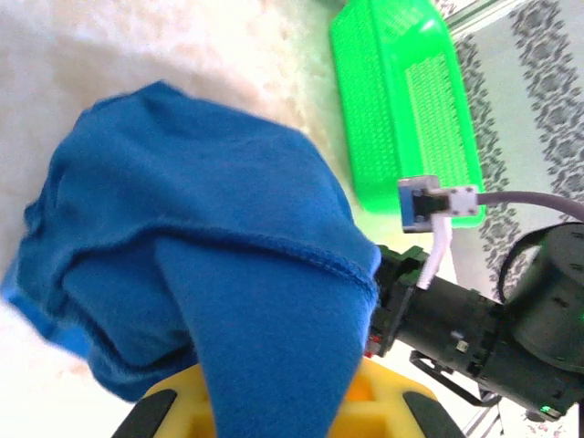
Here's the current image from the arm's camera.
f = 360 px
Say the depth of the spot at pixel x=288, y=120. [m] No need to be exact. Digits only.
0.44
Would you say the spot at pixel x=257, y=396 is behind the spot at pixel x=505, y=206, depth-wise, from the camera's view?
no
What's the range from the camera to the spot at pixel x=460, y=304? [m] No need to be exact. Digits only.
0.24
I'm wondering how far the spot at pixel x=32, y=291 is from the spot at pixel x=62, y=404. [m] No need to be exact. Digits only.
0.09
